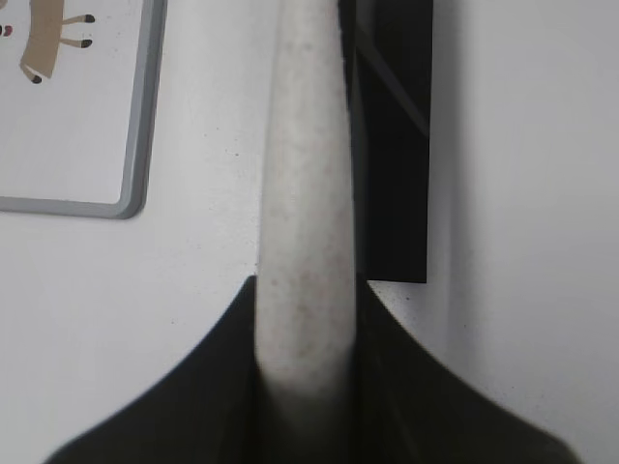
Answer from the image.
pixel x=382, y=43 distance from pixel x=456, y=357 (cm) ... 16.9
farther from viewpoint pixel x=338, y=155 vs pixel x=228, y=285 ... pixel x=228, y=285
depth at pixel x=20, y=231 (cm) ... 29.2
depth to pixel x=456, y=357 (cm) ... 24.0
